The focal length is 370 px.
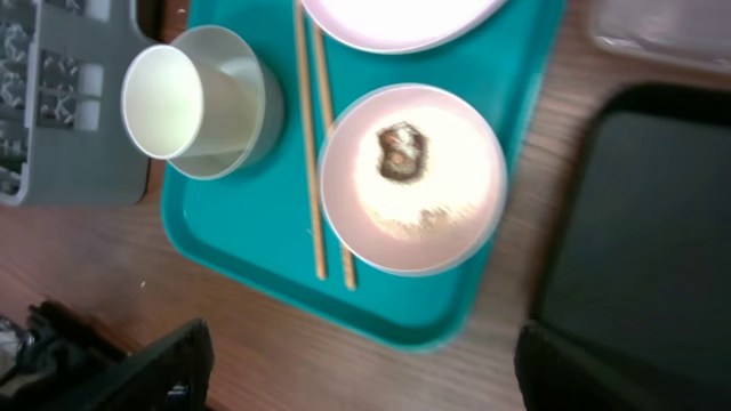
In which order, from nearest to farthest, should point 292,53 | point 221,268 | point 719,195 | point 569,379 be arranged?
point 569,379 < point 719,195 < point 292,53 < point 221,268

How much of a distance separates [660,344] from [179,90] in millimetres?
348

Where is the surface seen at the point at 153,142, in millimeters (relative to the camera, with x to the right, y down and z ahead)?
(-147, -44, 260)

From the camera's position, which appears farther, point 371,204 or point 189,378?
point 371,204

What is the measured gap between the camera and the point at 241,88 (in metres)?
0.29

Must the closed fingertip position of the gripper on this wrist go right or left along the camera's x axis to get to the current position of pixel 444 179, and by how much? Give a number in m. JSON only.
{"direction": "right", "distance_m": 0.057}

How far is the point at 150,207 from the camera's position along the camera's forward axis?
39.4 centimetres

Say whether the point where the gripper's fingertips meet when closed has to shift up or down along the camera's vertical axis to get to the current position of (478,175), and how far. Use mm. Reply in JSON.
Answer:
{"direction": "up", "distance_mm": 53}

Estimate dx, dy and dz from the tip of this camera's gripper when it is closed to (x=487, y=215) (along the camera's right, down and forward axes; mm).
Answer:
(77, -28, 135)

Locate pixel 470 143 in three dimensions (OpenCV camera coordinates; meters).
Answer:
(0.068, -0.039, 0.236)

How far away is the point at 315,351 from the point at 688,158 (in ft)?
0.99

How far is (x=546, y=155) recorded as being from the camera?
24.6cm

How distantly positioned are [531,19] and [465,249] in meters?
0.16

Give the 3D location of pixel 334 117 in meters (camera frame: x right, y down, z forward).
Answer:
(-0.023, -0.071, 0.302)

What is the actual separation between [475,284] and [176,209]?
0.29 metres

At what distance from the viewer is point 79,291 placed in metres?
0.45

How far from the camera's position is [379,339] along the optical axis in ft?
0.93

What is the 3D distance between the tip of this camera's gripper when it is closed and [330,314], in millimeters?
217

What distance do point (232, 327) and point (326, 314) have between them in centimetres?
11.8

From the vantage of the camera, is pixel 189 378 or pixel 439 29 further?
pixel 439 29

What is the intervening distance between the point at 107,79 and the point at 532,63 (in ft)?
1.17

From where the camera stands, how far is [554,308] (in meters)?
0.25

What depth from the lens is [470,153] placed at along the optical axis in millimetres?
238

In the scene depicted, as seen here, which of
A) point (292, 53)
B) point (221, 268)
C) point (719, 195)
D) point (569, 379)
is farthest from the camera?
point (221, 268)

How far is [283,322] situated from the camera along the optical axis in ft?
1.11

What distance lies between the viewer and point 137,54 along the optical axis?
0.35 meters

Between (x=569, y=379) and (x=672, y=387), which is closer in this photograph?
(x=569, y=379)
